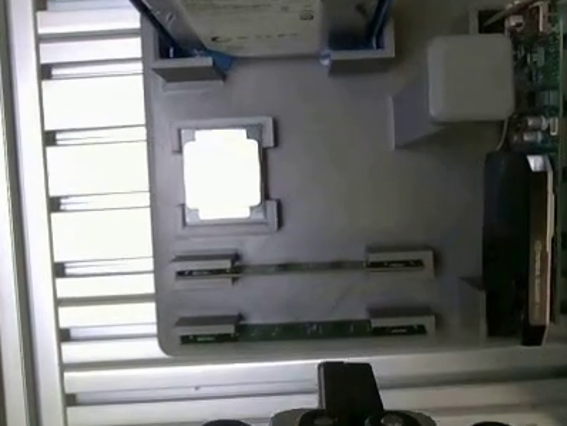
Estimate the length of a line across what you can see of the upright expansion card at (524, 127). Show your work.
Physical size ≈ 15.1 cm
Opposite edges: (519, 332), (527, 7)
Size in pixels = sqrt((527 - 519)^2 + (332 - 7)^2) = 325 px
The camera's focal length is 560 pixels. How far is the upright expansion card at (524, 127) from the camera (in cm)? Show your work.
Distance from the camera = focal length * physical size / size in pixels = 560 * 15.1 / 325 = 26.0 cm
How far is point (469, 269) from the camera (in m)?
0.325
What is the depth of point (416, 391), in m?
0.338
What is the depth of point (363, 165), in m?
0.325
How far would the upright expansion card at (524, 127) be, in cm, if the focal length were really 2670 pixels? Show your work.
Distance from the camera = focal length * physical size / size in pixels = 2670 * 15.1 / 325 = 124.1 cm
